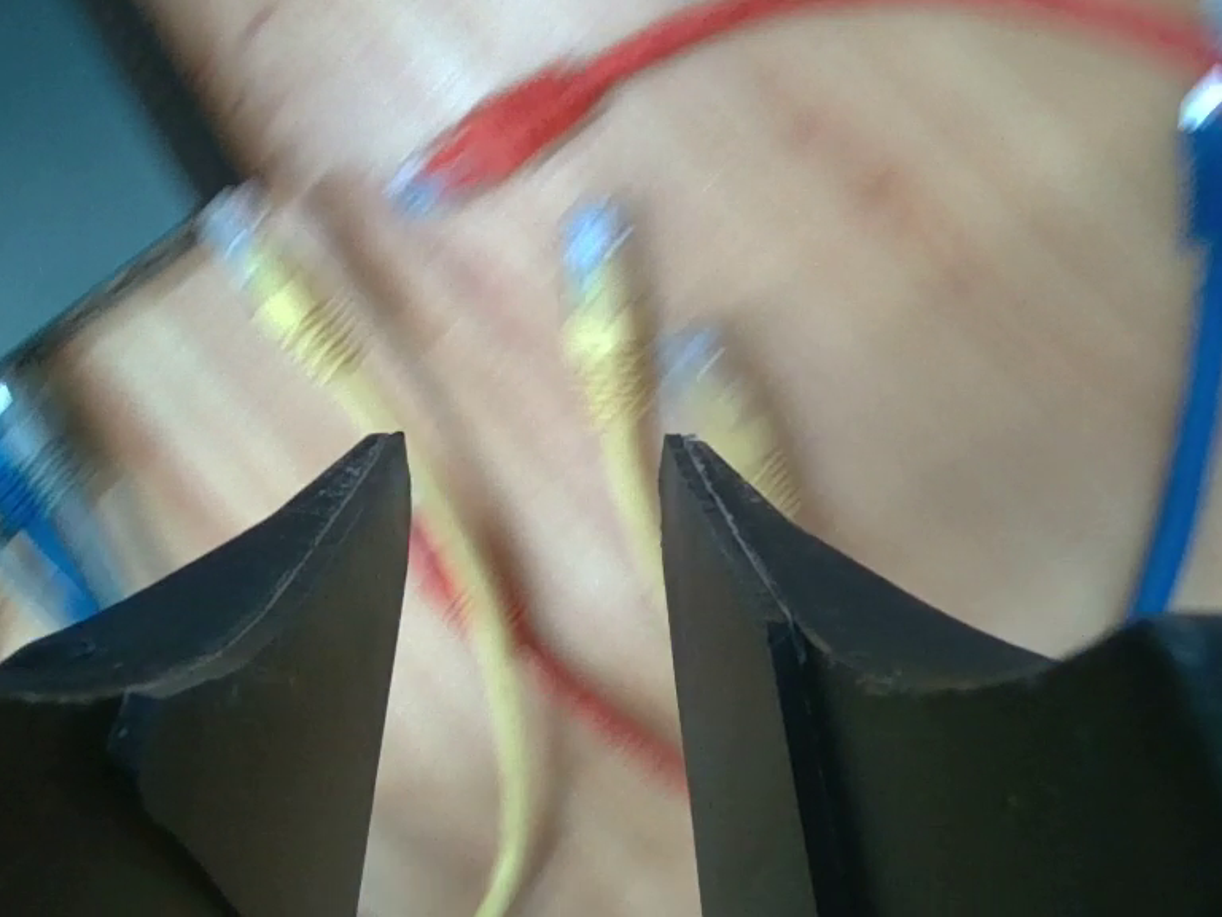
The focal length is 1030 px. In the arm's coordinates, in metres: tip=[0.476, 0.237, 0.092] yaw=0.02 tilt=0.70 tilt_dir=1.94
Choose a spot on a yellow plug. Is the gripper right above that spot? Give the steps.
Yellow plug: at (607, 349)
Going straight down, the gripper lands at: (626, 349)
Offset right in the picture ≈ -0.004 m
Offset up in the picture ≈ -0.001 m
Picture right, in the arm's axes = (cos(yaw), sin(yaw)) = (cos(0.02), sin(0.02)) = (1.000, 0.020)
Picture up, in the arm's axes = (-sin(yaw), cos(yaw)) = (-0.020, 1.000)
Move = offset right * picture right + offset up * picture up = -0.004 * (1.000, 0.020) + (-0.001) * (-0.020, 1.000) = (-0.004, -0.001) m
Target = tip + move = (0.476, 0.237) + (-0.004, -0.001) = (0.472, 0.236) m
Length of the move = sqrt((-0.004)^2 + (-0.001)^2) = 0.004 m
Lined up (within 0.02 m)? 0.004 < 0.02, so yes
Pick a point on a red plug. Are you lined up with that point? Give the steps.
Red plug: at (529, 115)
Going straight down, the gripper lands at: (626, 349)
Offset right in the picture ≈ -0.019 m
Offset up in the picture ≈ 0.047 m
Picture right, in the arm's axes = (cos(yaw), sin(yaw)) = (cos(0.02), sin(0.02)) = (1.000, 0.020)
Picture up, in the arm's axes = (-sin(yaw), cos(yaw)) = (-0.020, 1.000)
Move = offset right * picture right + offset up * picture up = -0.019 * (1.000, 0.020) + 0.047 * (-0.020, 1.000) = (-0.020, 0.047) m
Target = tip + move = (0.476, 0.237) + (-0.020, 0.047) = (0.456, 0.284) m
Length of the move = sqrt((-0.020)^2 + 0.047^2) = 0.051 m
Lined up (within 0.02 m)? 0.051 >= 0.02, so no
